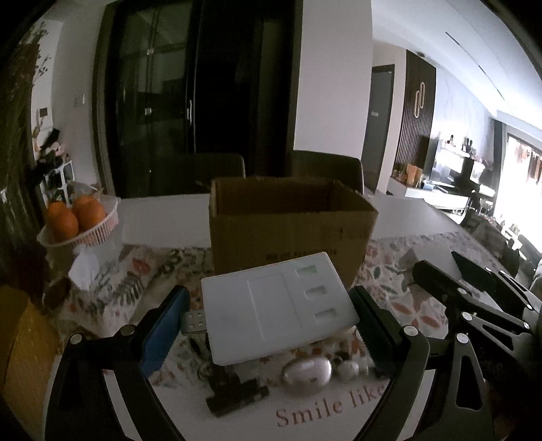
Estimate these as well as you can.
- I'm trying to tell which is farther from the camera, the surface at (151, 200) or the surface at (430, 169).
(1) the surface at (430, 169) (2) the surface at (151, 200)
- (1) the surface at (430, 169)
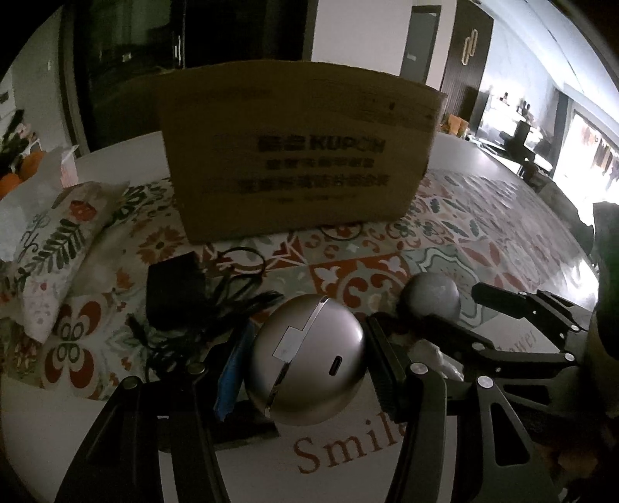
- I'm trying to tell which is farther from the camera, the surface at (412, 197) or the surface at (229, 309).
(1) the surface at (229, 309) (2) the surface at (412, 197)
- (2) the surface at (412, 197)
